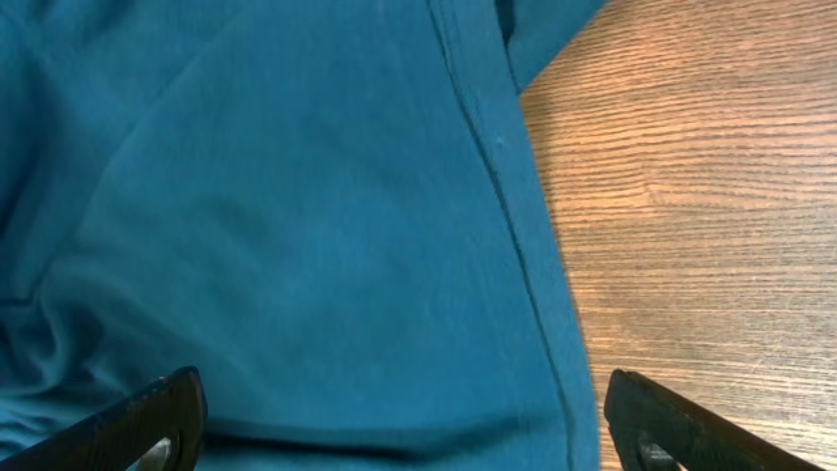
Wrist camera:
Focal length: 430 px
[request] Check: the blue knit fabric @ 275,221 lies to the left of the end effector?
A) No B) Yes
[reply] B
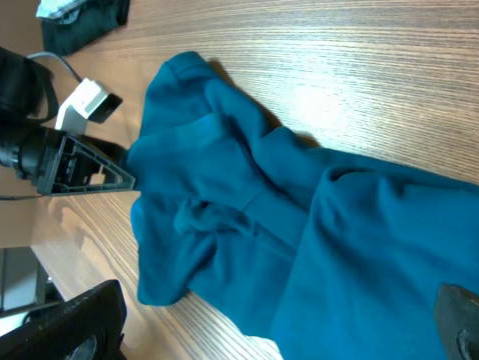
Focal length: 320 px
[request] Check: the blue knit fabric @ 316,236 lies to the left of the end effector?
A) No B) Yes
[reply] A
